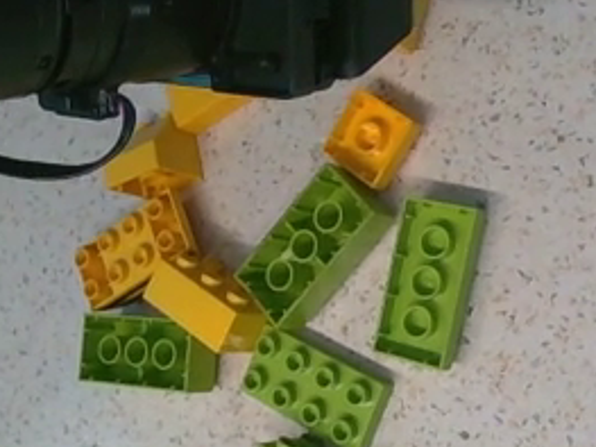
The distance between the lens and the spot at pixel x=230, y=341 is 0.373 m.
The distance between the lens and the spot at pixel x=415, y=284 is 0.348 m.
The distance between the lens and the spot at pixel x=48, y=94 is 0.252 m.
